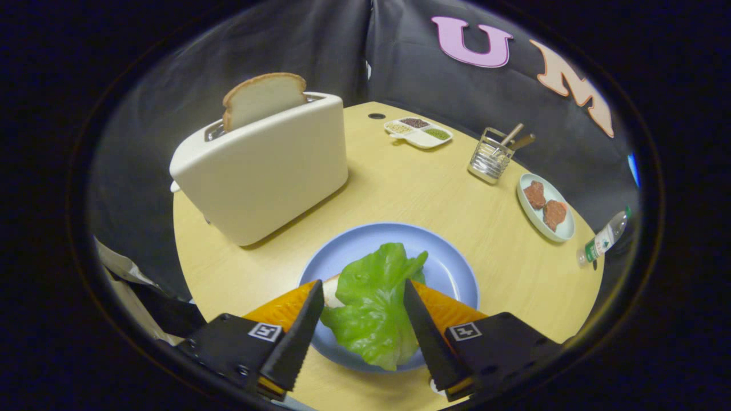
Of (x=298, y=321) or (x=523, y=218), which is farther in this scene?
(x=523, y=218)

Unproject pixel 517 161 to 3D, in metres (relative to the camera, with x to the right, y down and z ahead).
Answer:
(0.519, -0.207, 0.487)

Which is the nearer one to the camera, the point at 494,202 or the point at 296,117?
the point at 296,117

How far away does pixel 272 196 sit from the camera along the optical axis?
20.2 cm

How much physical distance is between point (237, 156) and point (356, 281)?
17.0 centimetres

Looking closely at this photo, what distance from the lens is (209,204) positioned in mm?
140

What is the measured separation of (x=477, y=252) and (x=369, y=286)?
18.9 cm

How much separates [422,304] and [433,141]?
417mm

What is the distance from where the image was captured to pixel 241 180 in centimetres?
15.5

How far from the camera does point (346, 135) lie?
0.438 m

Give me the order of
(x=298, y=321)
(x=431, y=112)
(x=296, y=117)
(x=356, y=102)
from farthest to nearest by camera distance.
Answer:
1. (x=356, y=102)
2. (x=431, y=112)
3. (x=296, y=117)
4. (x=298, y=321)

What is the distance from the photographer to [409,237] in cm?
23.4

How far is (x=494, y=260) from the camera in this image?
235 millimetres

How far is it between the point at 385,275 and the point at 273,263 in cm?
16.5

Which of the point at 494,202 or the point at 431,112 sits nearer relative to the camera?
the point at 494,202

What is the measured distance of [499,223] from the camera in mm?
280

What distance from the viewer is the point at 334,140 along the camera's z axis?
0.218m

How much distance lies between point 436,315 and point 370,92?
3.047ft

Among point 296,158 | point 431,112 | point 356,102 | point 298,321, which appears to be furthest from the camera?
point 356,102

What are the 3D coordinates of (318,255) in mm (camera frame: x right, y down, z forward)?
(-59, 55, 200)

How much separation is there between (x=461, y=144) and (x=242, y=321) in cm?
56.8

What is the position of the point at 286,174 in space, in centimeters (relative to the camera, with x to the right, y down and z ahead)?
(-9.7, -5.1, 19.8)

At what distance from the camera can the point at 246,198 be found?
0.174m
